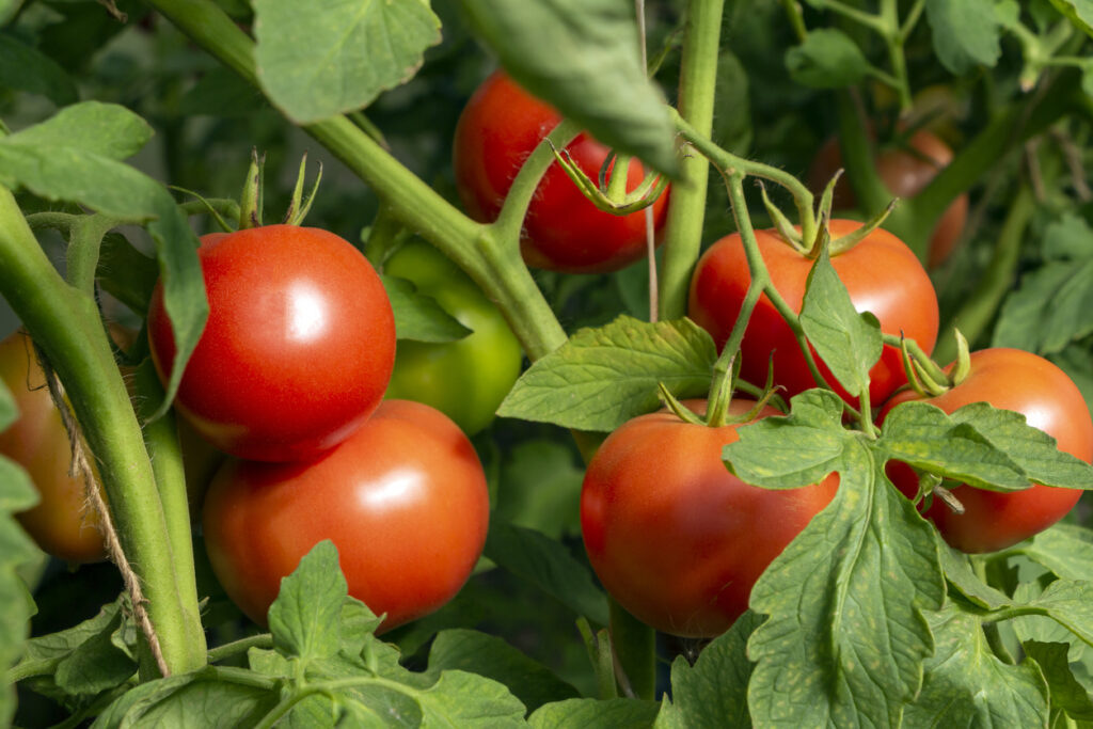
Question: Need to know how long the tomato calyx located at (611, 184) is before moving on.
Answer: 3.1 cm end to end.

Question: Could you work out the distance between the tomato calyx located at (611, 184) and the ripe red tomato located at (363, 511)?
Answer: Somewhere around 10.8 cm.

Question: How much does the ripe red tomato located at (363, 511) measure along its longest side?
Answer: I make the ripe red tomato located at (363, 511) about 7.6 cm.

Question: Let me know the depth of the ripe red tomato located at (363, 511).
Answer: I'd say 36.9 cm.

